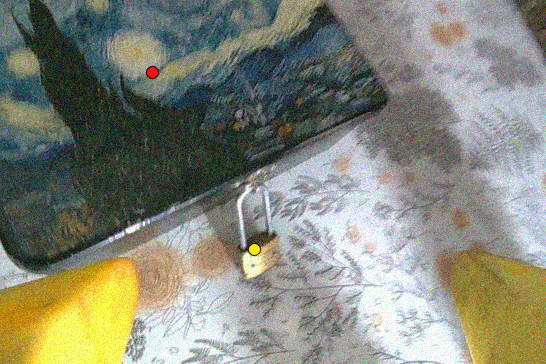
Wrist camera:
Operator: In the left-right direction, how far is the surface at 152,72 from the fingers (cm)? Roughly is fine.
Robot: That's 8 cm left.
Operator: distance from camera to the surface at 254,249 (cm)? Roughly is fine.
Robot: It's roughly 25 cm from the lens.
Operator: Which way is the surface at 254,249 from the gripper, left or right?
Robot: left
